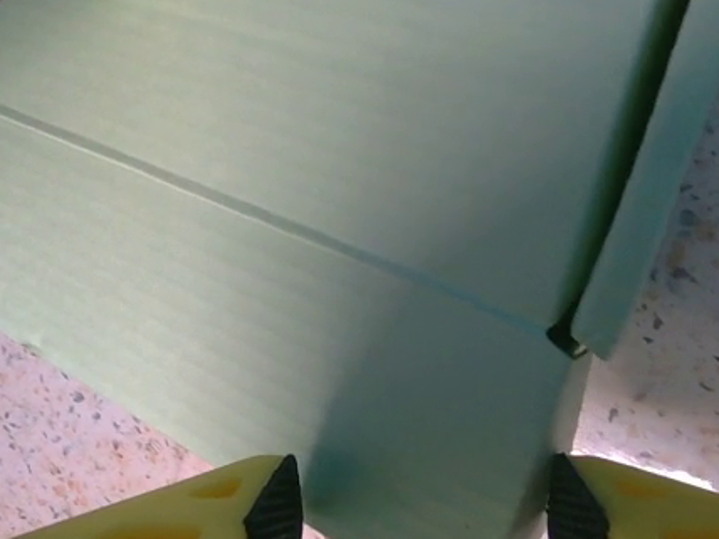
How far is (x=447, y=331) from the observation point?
0.09 m

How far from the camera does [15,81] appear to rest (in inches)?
4.80

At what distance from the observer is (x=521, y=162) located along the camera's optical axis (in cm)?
8.0

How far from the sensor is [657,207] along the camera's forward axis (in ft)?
0.24

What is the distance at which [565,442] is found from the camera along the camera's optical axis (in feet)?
0.30

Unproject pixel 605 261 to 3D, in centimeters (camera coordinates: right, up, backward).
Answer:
(3.0, 0.1, -7.7)

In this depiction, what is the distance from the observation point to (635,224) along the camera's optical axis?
0.07m

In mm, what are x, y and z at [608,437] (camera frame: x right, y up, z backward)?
(45, -30, -117)

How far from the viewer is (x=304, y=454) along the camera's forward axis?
10.4cm

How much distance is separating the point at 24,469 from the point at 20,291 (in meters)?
0.10

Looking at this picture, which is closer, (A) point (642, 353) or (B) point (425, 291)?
(B) point (425, 291)

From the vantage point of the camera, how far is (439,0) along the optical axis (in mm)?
82

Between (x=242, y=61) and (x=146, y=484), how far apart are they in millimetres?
129

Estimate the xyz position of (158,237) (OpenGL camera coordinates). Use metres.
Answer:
(-0.033, 0.005, -0.111)

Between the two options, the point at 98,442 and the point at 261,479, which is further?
the point at 98,442

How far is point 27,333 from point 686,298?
0.12 metres

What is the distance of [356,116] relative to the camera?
0.09 meters

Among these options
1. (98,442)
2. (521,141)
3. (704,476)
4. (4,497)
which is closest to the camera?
(521,141)

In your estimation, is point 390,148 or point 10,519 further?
point 10,519

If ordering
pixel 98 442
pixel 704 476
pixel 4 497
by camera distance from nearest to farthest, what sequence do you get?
pixel 704 476 < pixel 98 442 < pixel 4 497

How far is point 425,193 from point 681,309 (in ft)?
0.17

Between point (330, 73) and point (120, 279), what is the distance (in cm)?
5.4
